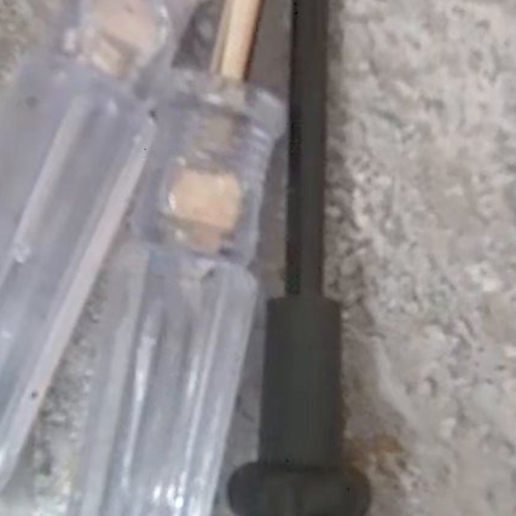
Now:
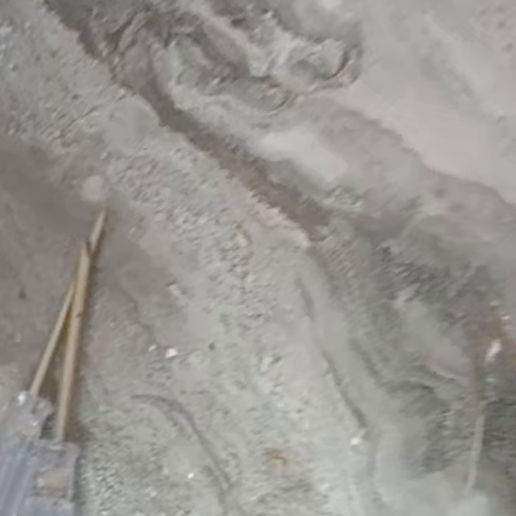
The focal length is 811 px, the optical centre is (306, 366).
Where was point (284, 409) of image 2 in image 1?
out of view
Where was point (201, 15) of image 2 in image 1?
out of view
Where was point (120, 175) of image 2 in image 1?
out of view
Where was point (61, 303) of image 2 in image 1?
out of view
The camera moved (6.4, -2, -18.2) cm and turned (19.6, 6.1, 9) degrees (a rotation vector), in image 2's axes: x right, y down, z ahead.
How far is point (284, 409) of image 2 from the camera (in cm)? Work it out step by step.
In image 1: out of view, so can't triangulate
Estimated depth ≈ 27.7 cm
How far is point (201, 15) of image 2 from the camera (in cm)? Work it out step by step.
In image 1: out of view, so can't triangulate
Estimated depth ≈ 32.3 cm
